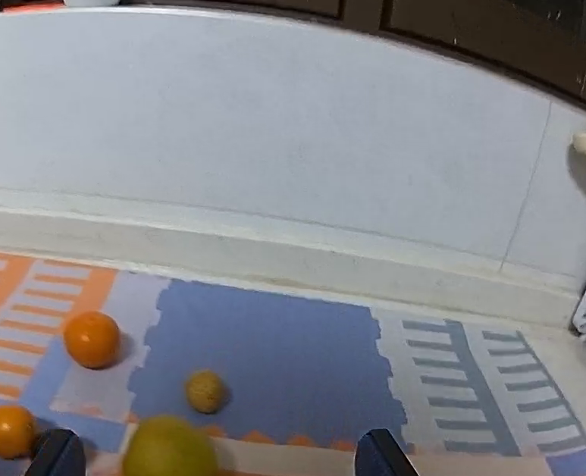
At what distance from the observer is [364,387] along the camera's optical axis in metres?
0.34

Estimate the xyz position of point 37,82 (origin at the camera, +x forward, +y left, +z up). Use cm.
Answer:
(37.7, 23.2, 15.6)

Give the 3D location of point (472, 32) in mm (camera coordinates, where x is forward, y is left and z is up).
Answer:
(448, -199, 226)

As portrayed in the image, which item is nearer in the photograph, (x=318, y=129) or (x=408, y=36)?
(x=318, y=129)

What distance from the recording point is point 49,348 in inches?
11.84

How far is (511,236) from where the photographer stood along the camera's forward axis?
473 millimetres

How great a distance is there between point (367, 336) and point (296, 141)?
0.18 m

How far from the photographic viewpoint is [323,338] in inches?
15.08

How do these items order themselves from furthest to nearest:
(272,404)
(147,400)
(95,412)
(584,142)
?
(584,142), (272,404), (147,400), (95,412)

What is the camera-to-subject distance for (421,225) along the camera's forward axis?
464 millimetres

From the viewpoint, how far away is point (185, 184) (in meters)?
0.43

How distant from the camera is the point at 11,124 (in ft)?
1.28

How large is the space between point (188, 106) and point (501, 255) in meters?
0.36

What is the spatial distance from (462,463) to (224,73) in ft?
1.19

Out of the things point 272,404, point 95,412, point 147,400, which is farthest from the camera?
point 272,404

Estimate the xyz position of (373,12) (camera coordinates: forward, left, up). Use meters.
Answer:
(0.438, -0.089, 0.233)

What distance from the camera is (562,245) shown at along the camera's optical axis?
48.1 centimetres

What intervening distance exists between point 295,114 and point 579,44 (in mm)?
373

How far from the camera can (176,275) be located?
0.43 meters

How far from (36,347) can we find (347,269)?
29.3cm

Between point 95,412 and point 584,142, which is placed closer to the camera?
point 95,412

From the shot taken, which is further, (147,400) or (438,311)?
(438,311)

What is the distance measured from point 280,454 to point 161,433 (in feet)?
0.29
